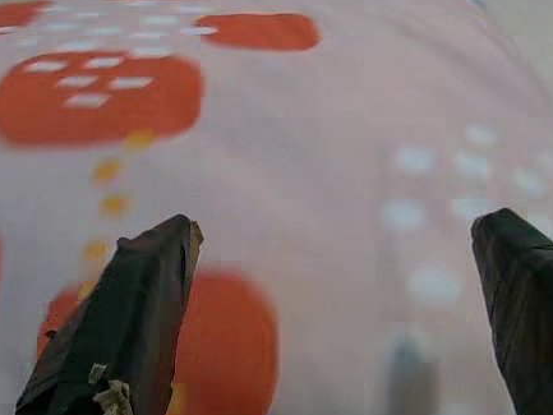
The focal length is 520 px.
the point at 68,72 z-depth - 9.1 in.
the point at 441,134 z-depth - 8.4 in.
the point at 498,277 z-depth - 3.8 in.
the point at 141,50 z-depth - 9.6 in.
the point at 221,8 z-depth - 11.1 in.
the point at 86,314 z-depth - 2.9 in.
